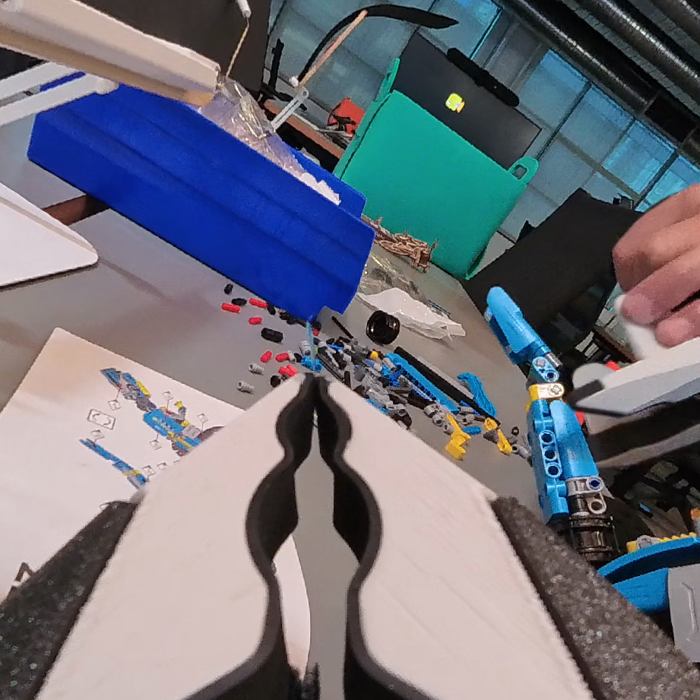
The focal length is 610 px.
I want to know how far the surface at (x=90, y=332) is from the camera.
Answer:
The camera is 33.1 cm from the surface at (x=90, y=332).
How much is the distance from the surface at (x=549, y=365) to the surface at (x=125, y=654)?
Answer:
It comes to 27.7 cm.
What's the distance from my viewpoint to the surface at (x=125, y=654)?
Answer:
I'd estimate 6.5 cm.
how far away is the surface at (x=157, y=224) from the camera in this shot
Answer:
Maybe 52.6 cm.
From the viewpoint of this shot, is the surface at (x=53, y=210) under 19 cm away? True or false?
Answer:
False
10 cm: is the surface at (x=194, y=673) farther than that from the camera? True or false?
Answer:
False
